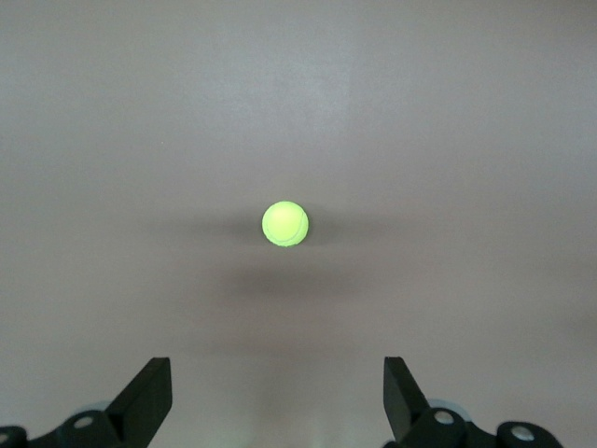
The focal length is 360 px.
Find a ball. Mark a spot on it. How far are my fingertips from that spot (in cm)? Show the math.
Where the fingertips would meet: pixel (278, 364), depth: about 16.4 cm
Ball: pixel (284, 223), depth: about 46.6 cm
Ahead = object depth - fingertip depth = 46.6 - 16.4 = 30.2 cm
Right of the fingertips: about -1.1 cm
Down from the fingertips: about -6.8 cm
Total distance = sqrt(ahead^2 + right^2 + down^2) = sqrt(30.2^2 + (-1.1)^2 + (-6.8)^2) = 31.0 cm
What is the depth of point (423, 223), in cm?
50.5
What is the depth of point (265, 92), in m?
0.460
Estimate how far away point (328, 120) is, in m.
0.469
